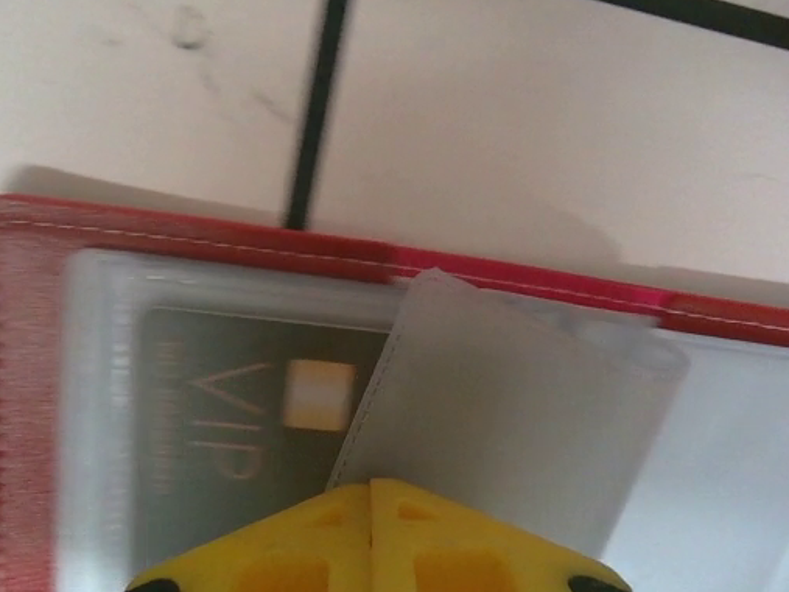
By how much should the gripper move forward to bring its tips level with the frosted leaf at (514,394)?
10 millimeters
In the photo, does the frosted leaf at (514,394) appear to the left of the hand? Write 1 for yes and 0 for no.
0
